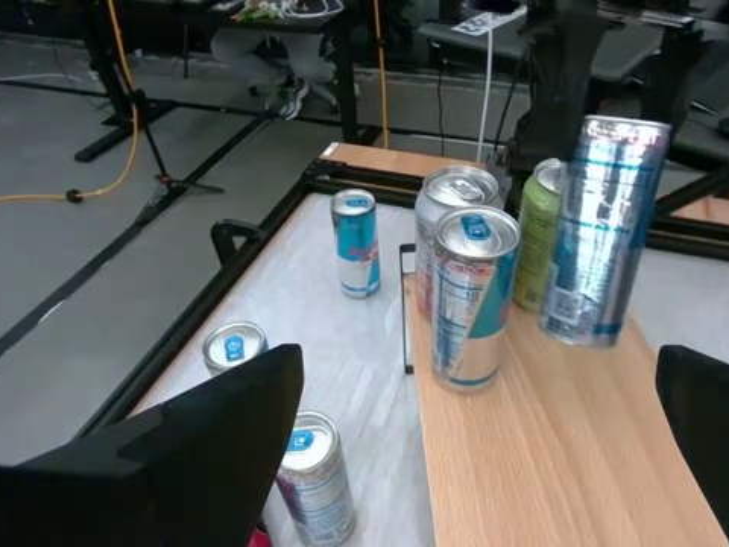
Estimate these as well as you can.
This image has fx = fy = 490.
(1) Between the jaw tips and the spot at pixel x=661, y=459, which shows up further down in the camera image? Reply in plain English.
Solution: The spot at pixel x=661, y=459 is further down in the camera image.
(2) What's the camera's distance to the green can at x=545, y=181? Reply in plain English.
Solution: Roughly 36 cm from the viewpoint.
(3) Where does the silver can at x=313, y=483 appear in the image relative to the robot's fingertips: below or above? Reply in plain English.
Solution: The silver can at x=313, y=483 appears below the robot's fingertips in the image.
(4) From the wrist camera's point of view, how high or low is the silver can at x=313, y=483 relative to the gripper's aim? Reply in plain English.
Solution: Offset is 20 cm down.
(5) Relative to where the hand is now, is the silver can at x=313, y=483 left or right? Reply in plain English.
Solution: It's left for the silver can at x=313, y=483.
